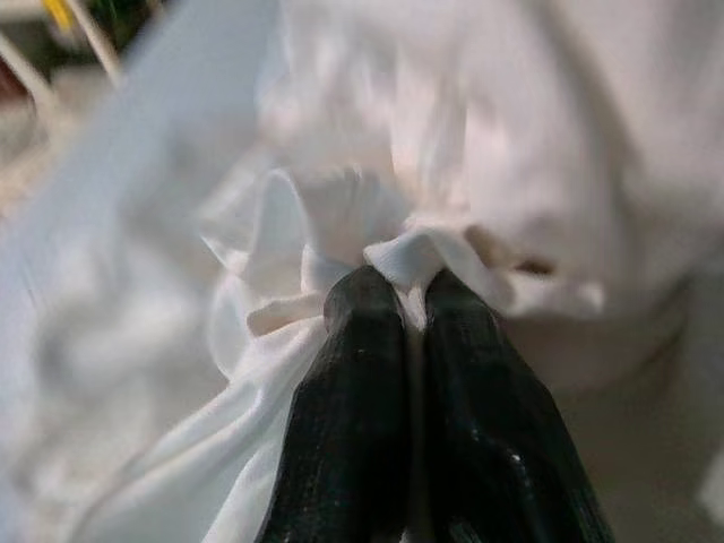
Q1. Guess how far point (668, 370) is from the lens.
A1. Close to 82 millimetres.

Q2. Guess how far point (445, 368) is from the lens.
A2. Close to 66 millimetres.

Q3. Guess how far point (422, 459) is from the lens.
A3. Close to 63 millimetres.

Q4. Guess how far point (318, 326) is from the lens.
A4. Close to 90 millimetres.

